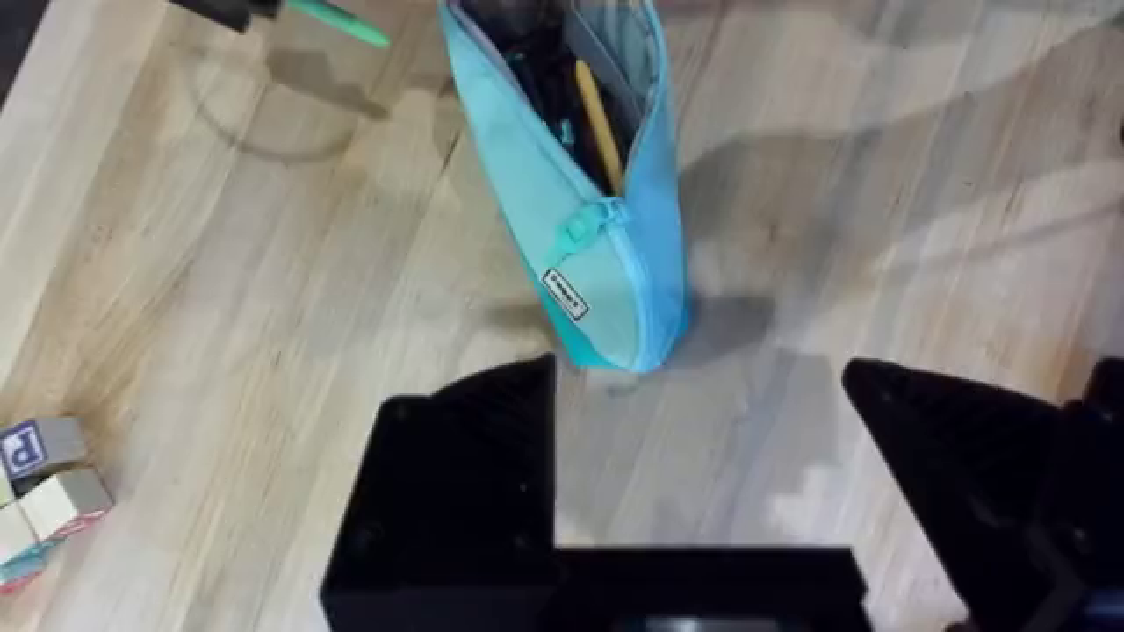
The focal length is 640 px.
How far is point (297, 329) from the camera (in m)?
0.417
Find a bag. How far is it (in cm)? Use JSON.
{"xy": [599, 239], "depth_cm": 31.7}
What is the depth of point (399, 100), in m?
0.424
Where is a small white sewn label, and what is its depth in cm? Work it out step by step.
Location: (564, 295)
Opposite edges: (546, 274), (584, 315)
Apparent size = √((584 - 546)² + (315 - 274)²) = 56 px
Physical size ≈ 3.1 cm
Distance from the camera = focal length · physical size / apparent size = 640 · 3.1 / 56 = 35.4 cm
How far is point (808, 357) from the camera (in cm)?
38.7
